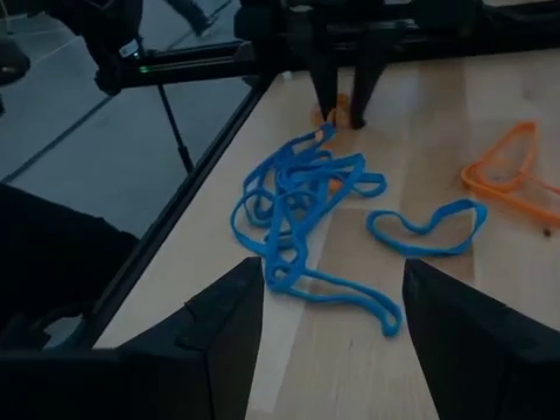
<question>farther from camera: the surface at <357, 301> than the surface at <226, 125>? Write 1 for yes and 0 for no.</question>
<answer>0</answer>
<question>What distance separates the surface at <531, 387> from the surface at <415, 222> in m?</question>
<answer>0.19 m.</answer>
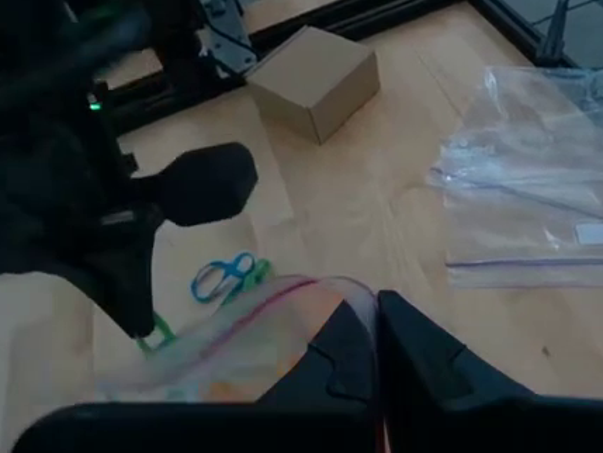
<question>What distance separates the surface at <243, 255> from the surface at <6, 338> in m?</question>
<answer>0.25 m.</answer>
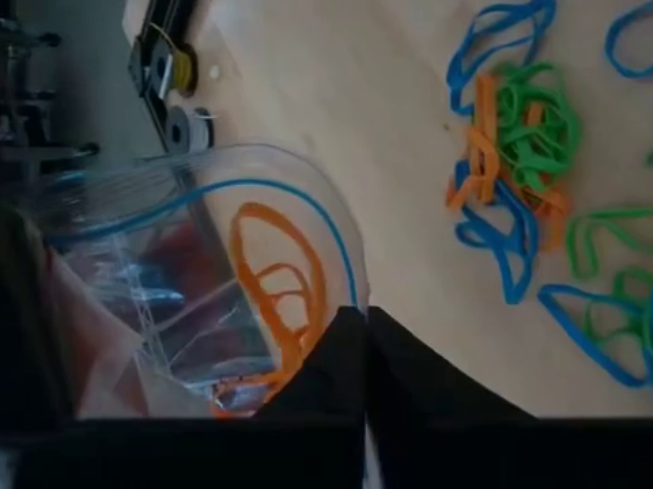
<question>What distance separates the surface at <441, 227> from the surface at <362, 68> in m?</question>
<answer>0.14 m.</answer>
